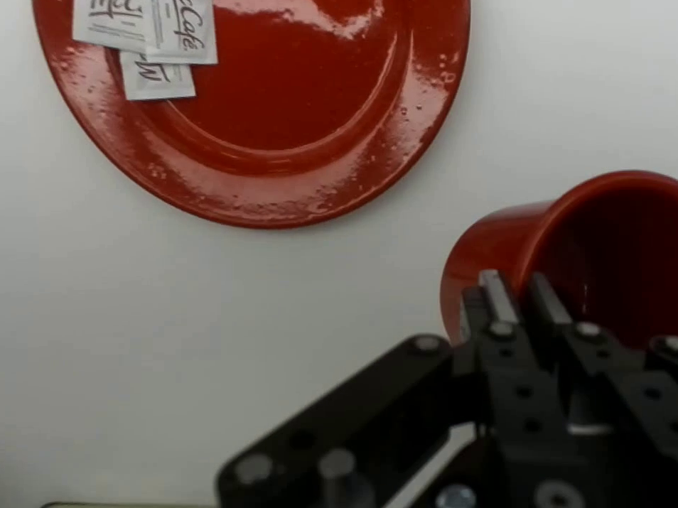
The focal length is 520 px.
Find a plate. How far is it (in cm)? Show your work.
Location: (301, 188)
Opposite edges: (72, 112), (447, 112)
Size in the image = 447 - 72 = 375 px
Real size ≈ 24.4 cm
Distance from the camera = focal length × real size / size in the image = 520 × 24.4 / 375 = 33.8 cm
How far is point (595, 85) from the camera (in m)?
0.35
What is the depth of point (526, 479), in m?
0.07
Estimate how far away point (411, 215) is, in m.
0.38
